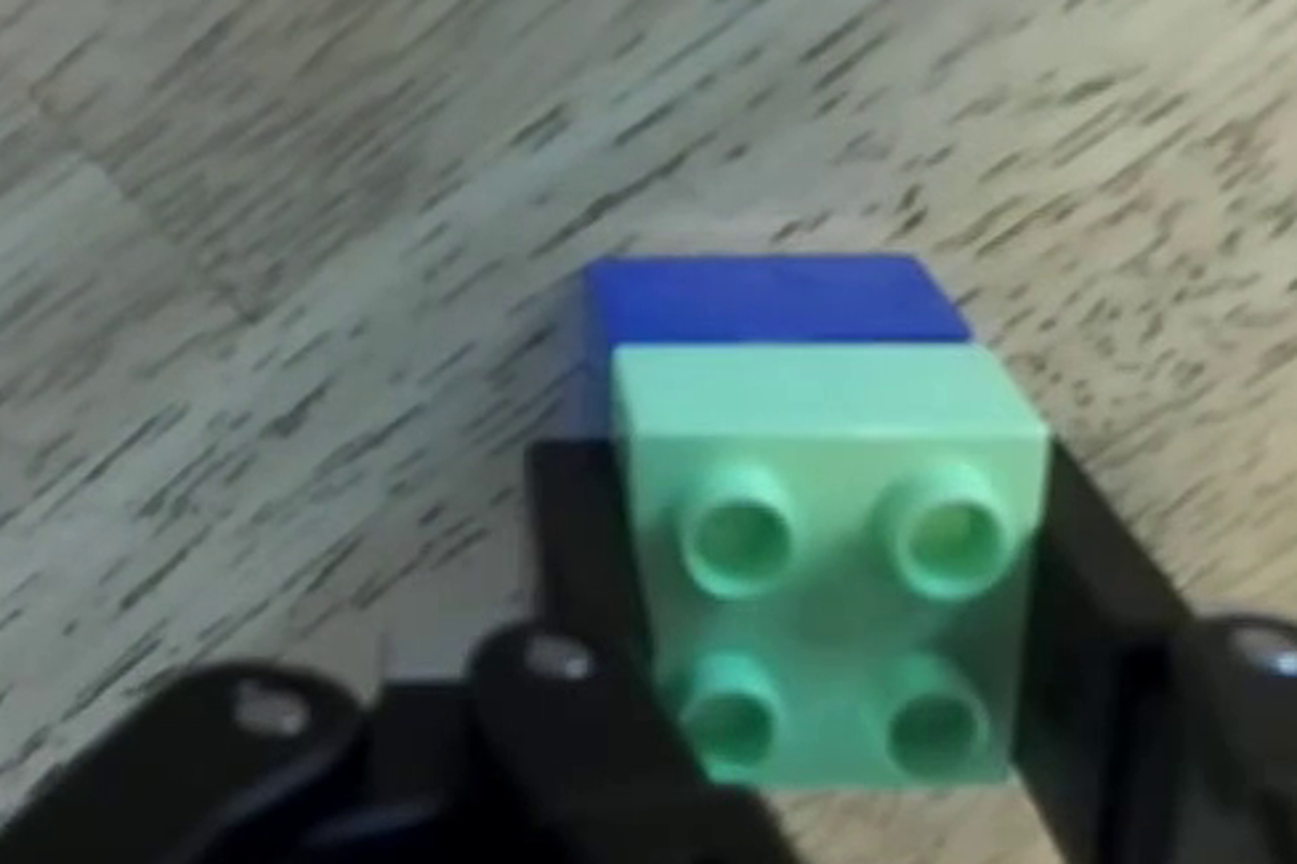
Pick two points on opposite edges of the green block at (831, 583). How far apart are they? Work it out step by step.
Actual size ≈ 3.5 cm
Opposite edges: (830, 347), (833, 786)
Size in the image = √((833 − 830)² + (786 − 347)²) = 439 px
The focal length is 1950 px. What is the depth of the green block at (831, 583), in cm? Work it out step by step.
Distance from the camera = focal length × actual size / size in the image = 1950 × 3.5 / 439 = 15.5 cm
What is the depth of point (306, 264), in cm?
17.8
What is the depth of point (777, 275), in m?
0.17
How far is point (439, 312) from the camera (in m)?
0.18
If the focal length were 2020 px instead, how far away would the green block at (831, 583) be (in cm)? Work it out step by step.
Distance from the camera = focal length × actual size / size in the image = 2020 × 3.5 / 439 = 16.1 cm
